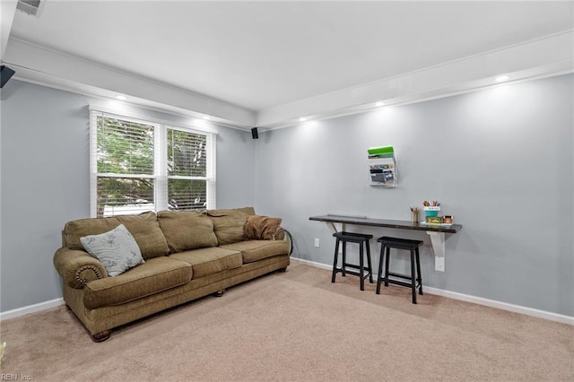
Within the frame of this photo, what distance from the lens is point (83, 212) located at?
3.20 metres

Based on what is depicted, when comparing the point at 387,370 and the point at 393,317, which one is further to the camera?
the point at 393,317

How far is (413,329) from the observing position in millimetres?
2492

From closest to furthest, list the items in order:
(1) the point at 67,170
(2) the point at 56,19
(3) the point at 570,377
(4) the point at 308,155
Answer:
(3) the point at 570,377 < (2) the point at 56,19 < (1) the point at 67,170 < (4) the point at 308,155

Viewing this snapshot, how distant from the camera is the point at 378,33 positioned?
2441 mm

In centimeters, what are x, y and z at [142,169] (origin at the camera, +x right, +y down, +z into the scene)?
(-190, -28, 374)

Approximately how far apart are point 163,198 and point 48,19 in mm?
2248

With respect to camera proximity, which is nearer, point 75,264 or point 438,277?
point 75,264

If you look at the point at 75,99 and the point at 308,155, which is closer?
the point at 75,99

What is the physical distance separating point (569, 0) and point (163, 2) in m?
2.89

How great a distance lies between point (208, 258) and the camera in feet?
10.3

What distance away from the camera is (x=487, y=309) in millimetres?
2914

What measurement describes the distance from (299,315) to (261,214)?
2648 millimetres

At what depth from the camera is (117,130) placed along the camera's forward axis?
3.50m

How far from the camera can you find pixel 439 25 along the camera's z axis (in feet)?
7.64

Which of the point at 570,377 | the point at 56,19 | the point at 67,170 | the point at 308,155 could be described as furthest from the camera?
the point at 308,155

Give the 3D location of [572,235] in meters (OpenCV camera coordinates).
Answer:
(2.62, 0.41, 2.61)

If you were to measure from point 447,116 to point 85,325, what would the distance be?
4143 mm

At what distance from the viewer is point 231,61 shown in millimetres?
2953

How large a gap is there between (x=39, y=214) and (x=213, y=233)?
6.03 ft

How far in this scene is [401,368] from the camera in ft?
6.46

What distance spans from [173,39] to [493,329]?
3787 mm

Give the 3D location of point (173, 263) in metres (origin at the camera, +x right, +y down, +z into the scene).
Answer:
(-1.15, 0.73, 2.90)
